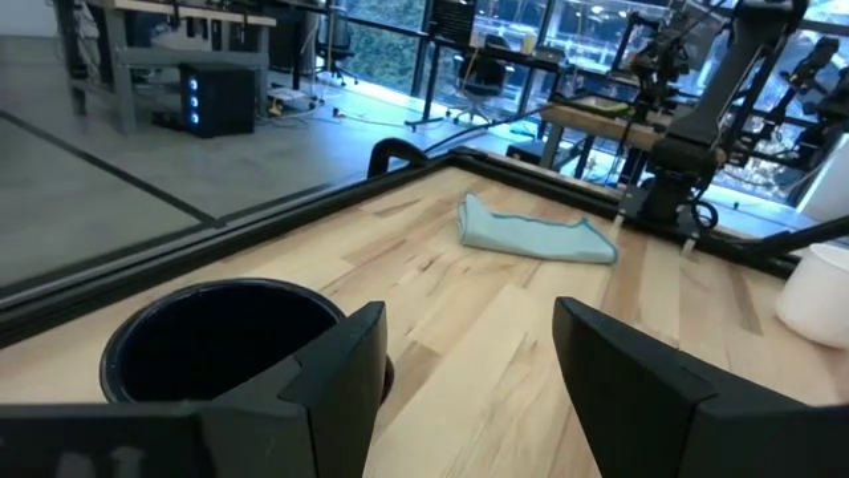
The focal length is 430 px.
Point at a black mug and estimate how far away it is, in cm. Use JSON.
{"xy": [218, 337], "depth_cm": 23.2}
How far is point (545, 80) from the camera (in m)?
3.83
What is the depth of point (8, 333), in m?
0.27
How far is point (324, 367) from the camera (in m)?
0.07
